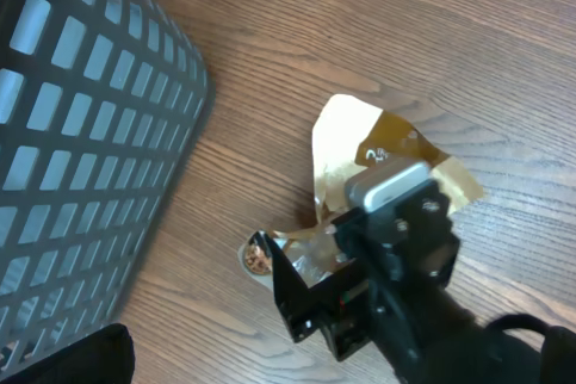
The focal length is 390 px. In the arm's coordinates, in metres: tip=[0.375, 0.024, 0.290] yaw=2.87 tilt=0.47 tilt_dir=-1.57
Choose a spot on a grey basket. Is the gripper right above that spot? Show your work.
Grey basket: at (82, 90)
Spot straight below the gripper: (358, 274)
Offset right in the image ~ -0.173 m
Offset up in the image ~ 0.106 m
Image right, in the arm's axes = (cos(yaw), sin(yaw)) = (cos(2.87), sin(2.87)) = (-0.963, 0.268)
Image up, in the arm's axes = (-sin(yaw), cos(yaw)) = (-0.268, -0.963)
Move = offset right * image right + offset up * image up = -0.173 * (-0.963, 0.268) + 0.106 * (-0.268, -0.963) = (0.138, -0.148) m
New position = tip + move = (0.375, 0.024) + (0.138, -0.148) = (0.513, -0.124) m
Length of the move = sqrt(0.138**2 + (-0.148)**2) = 0.202 m
Lined up (within 0.02 m)? 0.202 >= 0.02, so no
